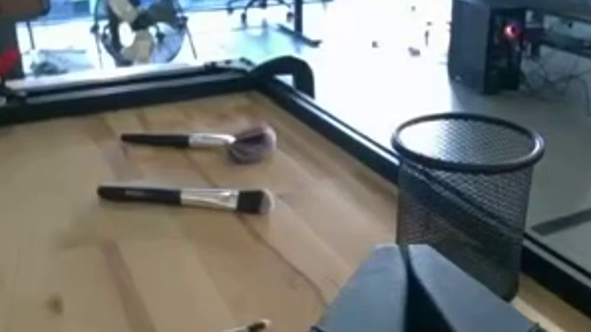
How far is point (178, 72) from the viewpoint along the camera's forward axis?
834 mm

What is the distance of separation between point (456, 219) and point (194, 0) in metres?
4.74

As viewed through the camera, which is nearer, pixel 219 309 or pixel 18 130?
pixel 219 309

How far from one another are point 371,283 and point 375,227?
403mm

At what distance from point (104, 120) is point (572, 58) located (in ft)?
11.83

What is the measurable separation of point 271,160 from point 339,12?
470.7cm

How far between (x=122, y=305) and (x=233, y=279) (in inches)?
2.76

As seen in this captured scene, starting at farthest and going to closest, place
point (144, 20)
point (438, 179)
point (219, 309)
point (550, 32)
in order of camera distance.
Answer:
point (144, 20)
point (550, 32)
point (219, 309)
point (438, 179)

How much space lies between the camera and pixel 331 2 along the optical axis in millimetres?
5238

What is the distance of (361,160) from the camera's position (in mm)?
603

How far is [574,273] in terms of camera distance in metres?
0.39

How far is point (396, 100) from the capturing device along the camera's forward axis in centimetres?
348.6

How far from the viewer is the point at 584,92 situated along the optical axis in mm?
3535

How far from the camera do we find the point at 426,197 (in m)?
0.36

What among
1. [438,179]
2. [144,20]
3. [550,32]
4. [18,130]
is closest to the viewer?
[438,179]

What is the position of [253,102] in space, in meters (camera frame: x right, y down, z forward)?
(-0.047, -0.075, 0.773)

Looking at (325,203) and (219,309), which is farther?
(325,203)

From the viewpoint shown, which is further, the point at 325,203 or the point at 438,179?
the point at 325,203

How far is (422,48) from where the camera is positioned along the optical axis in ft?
14.14

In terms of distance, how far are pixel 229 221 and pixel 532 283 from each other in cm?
22.5

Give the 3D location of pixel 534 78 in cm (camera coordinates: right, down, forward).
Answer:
(139.6, -51.2, 366.9)

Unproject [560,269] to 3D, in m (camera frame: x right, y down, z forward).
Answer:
(0.166, 0.065, 0.392)

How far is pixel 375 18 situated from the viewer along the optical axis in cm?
490.9
